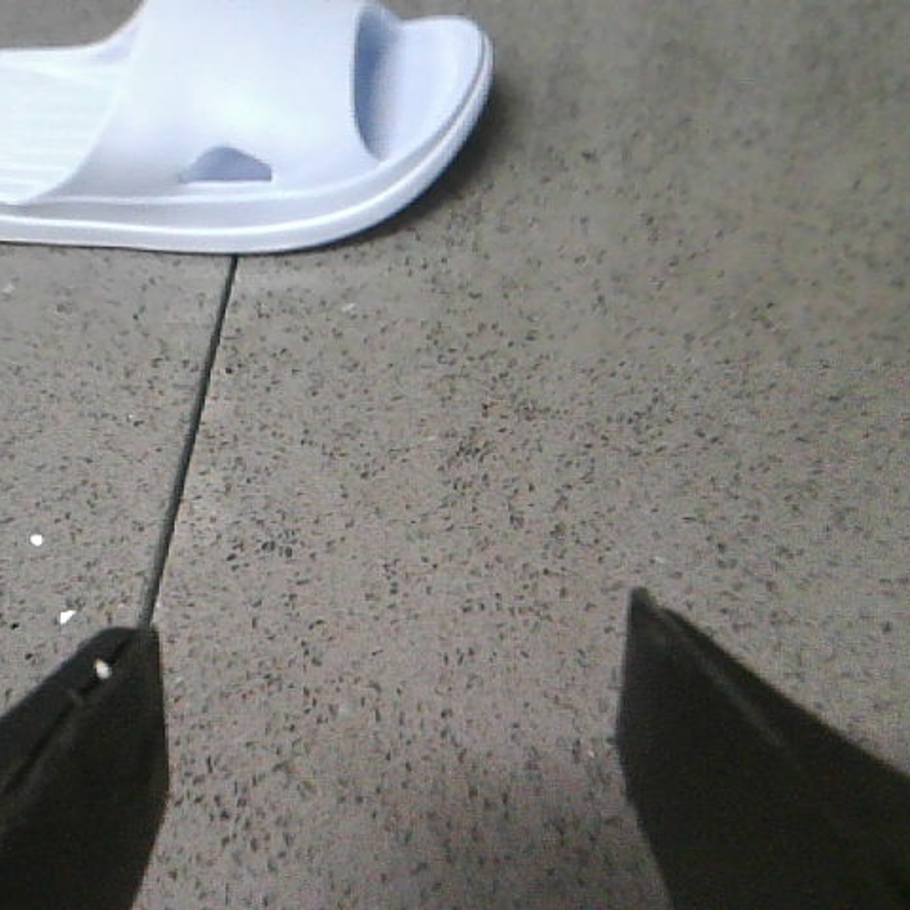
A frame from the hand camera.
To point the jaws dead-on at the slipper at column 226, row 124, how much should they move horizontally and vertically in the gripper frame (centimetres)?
5.1 cm left and 5.8 cm up
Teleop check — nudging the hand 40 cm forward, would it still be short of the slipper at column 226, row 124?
nope
